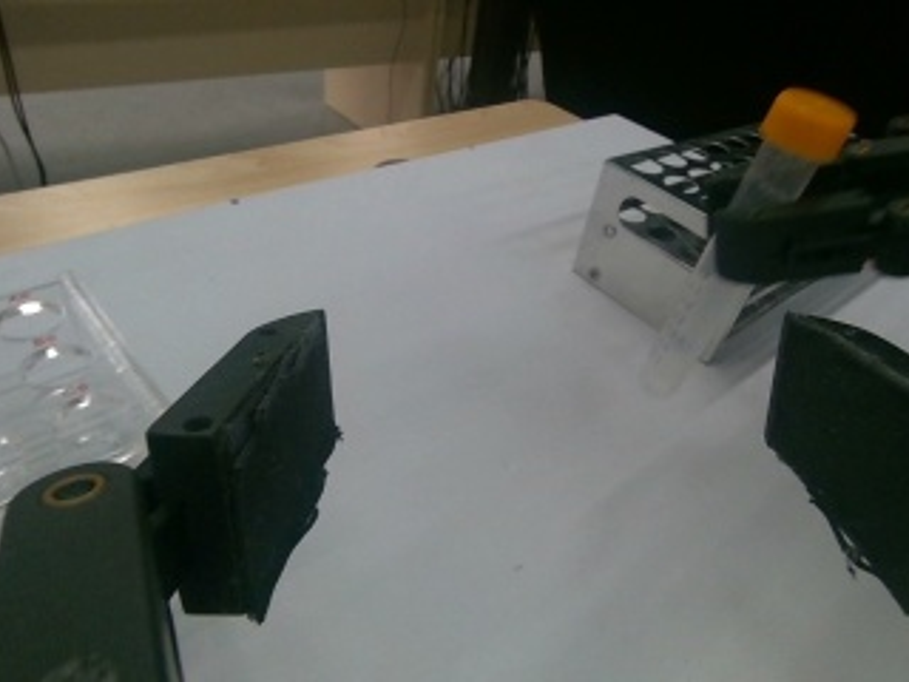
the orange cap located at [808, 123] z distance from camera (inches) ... 6.2
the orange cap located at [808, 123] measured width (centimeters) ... 2.0
